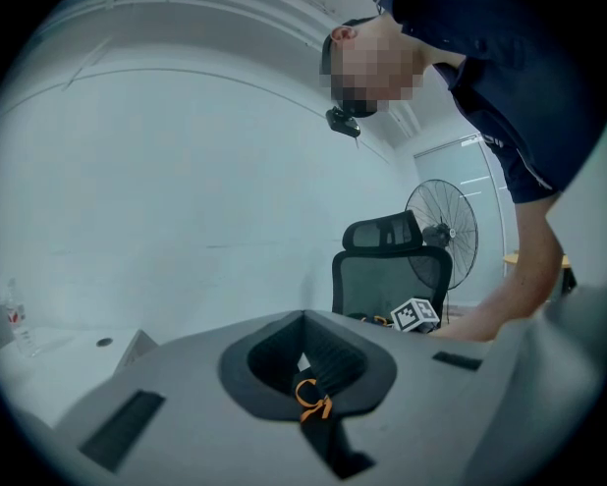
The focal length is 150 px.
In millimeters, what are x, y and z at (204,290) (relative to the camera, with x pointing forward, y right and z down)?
(523, -401, 195)

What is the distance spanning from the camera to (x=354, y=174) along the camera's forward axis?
120.2cm

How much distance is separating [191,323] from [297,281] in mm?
540

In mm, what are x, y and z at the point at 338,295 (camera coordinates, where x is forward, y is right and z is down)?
(714, 175, 262)

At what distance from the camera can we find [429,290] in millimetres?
402

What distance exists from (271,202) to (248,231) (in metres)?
0.191

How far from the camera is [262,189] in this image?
2.313ft

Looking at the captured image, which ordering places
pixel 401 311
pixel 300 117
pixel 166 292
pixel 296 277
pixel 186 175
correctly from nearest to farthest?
pixel 401 311
pixel 166 292
pixel 186 175
pixel 296 277
pixel 300 117

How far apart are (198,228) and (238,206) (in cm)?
19.7

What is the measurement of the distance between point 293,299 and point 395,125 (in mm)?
3232

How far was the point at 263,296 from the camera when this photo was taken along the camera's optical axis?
67.1 cm

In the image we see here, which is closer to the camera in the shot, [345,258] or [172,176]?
[172,176]

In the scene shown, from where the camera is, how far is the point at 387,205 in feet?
5.127

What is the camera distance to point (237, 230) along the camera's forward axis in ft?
2.039

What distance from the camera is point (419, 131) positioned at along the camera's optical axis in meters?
1.708

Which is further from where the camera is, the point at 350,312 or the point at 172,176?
the point at 350,312

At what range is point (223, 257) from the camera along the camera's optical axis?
0.580 meters
